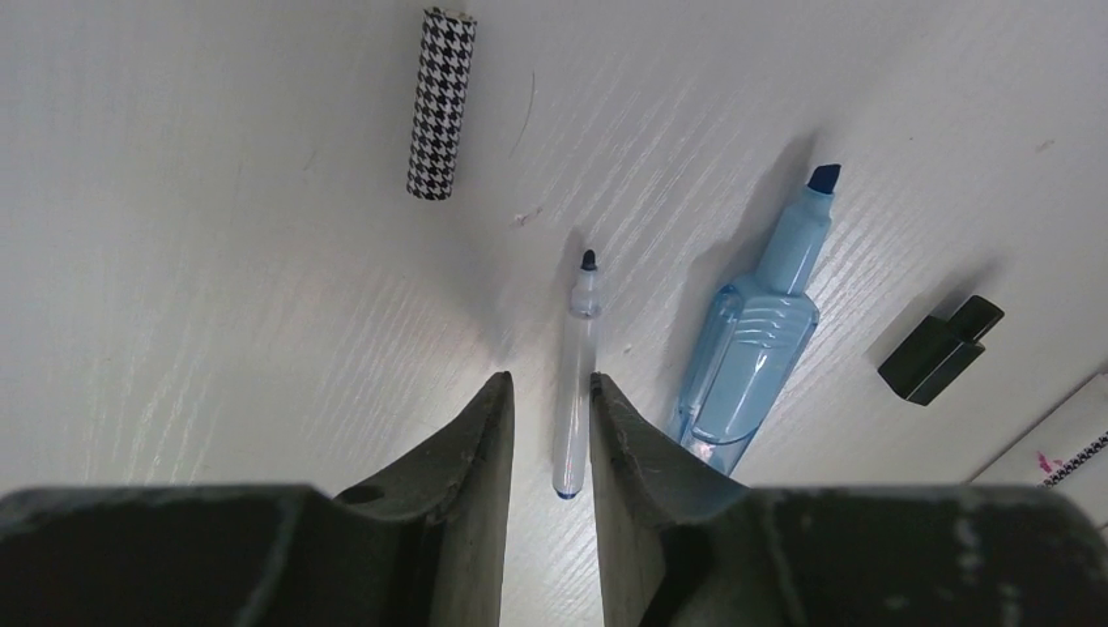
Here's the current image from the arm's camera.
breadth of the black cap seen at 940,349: 1.7cm
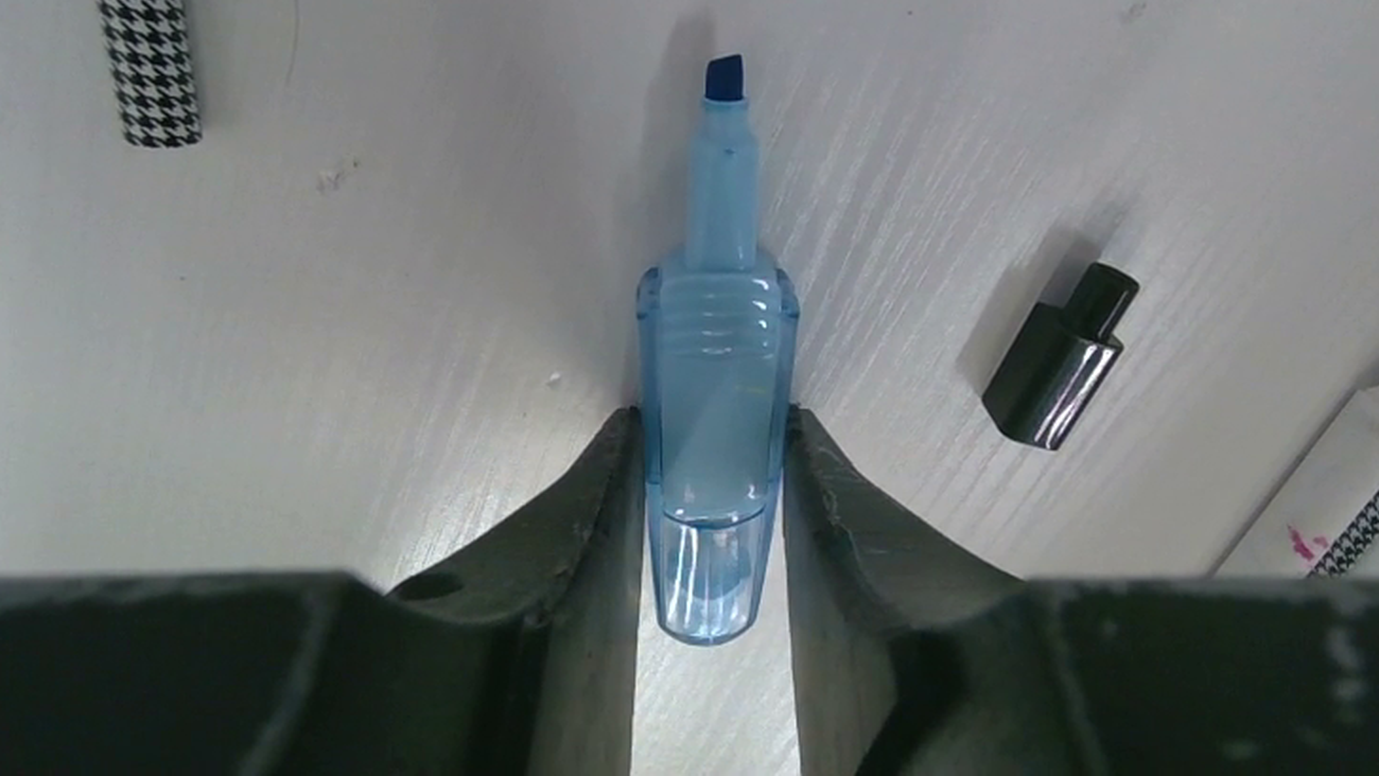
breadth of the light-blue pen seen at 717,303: 2.5cm
